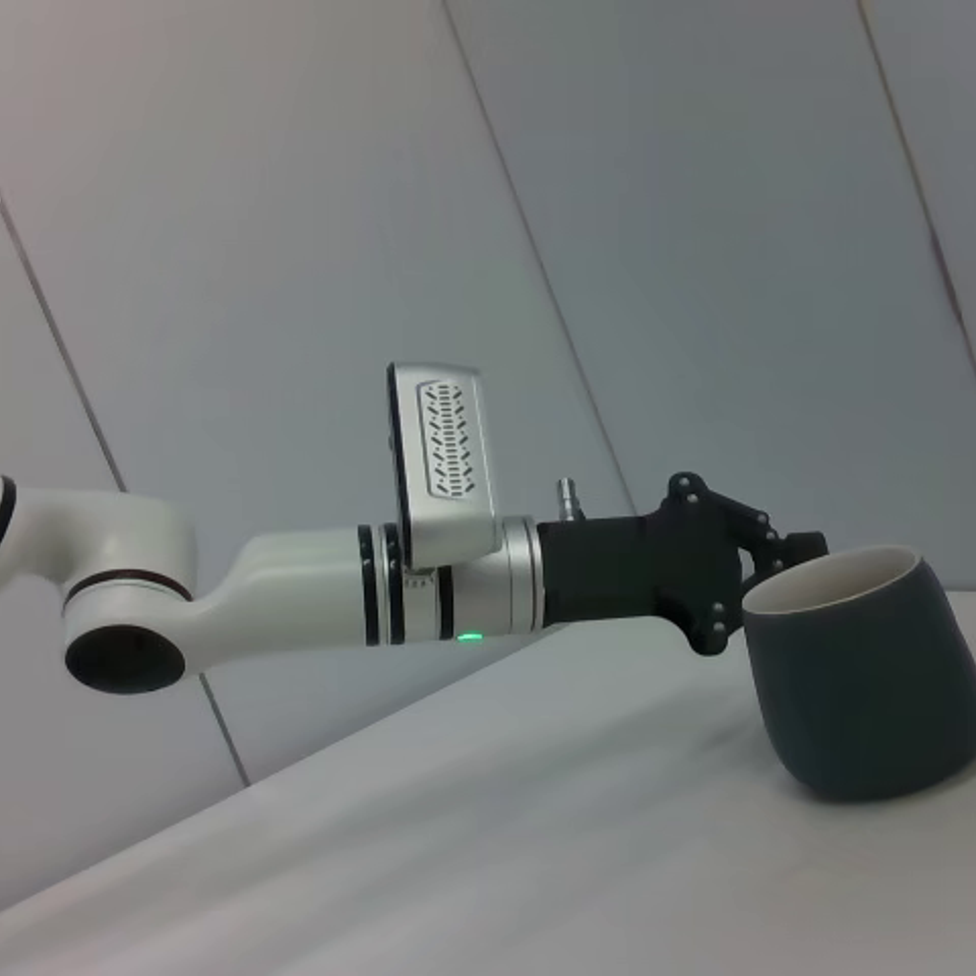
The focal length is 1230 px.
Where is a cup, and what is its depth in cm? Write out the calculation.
Location: (861, 659)
Edge pixels: (825, 558), (903, 794)
Size in the image = √((903 − 825)² + (794 − 558)²) = 249 px
Actual size ≈ 11.2 cm
Depth = focal length × actual size ÷ size in the image = 1230 × 11.2 ÷ 249 = 55.3 cm
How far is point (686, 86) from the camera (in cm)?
77.6
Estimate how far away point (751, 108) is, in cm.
73.6
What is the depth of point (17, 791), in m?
0.828
